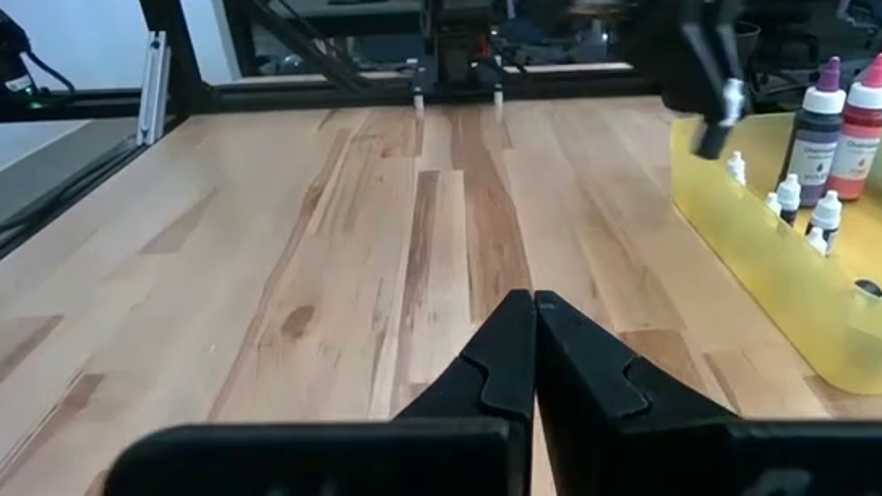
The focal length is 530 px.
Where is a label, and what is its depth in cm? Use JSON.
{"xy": [858, 148], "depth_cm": 42.7}
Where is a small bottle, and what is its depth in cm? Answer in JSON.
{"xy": [826, 218], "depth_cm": 36.8}
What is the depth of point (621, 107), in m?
0.700
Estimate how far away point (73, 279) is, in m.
0.385
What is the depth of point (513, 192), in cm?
49.2
